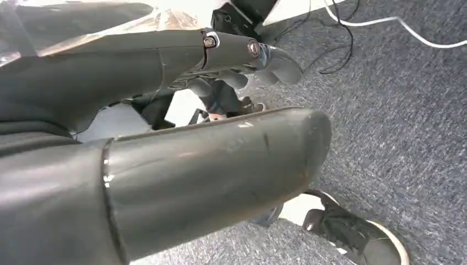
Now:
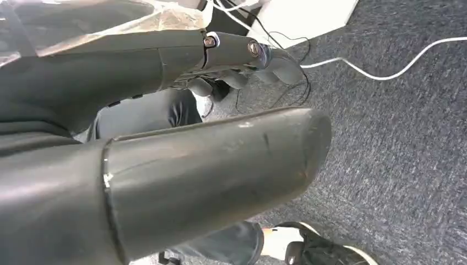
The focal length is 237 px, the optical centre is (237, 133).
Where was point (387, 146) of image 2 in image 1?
[434, 123]
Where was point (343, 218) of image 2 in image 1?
[369, 193]
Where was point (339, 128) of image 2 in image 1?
[379, 99]
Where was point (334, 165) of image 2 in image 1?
[367, 138]
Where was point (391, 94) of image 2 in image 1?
[450, 65]
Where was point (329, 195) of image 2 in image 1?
[356, 168]
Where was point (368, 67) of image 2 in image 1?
[427, 32]
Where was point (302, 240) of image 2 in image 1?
[323, 209]
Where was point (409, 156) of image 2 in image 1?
[459, 137]
